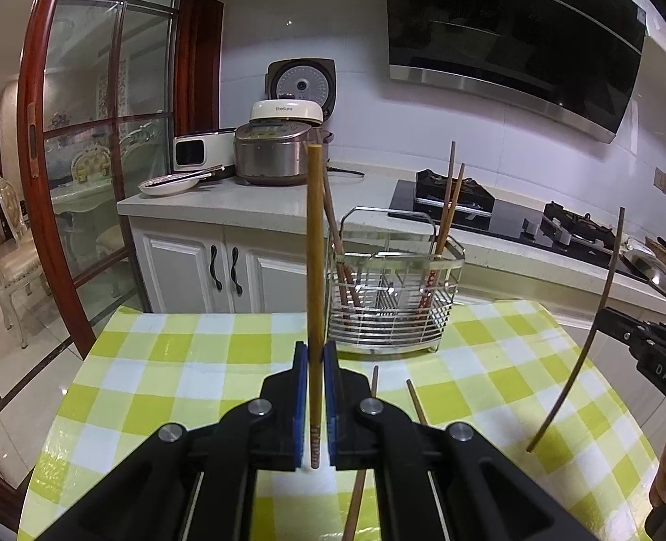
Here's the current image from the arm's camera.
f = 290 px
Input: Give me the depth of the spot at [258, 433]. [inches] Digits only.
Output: 2.6
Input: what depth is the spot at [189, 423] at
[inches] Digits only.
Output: 9.7
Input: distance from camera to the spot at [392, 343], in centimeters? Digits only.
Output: 34.2
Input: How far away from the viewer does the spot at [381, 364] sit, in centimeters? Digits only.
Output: 35.2
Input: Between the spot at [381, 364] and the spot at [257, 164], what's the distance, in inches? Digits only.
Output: 24.5
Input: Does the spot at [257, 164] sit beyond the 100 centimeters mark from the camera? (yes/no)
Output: No.
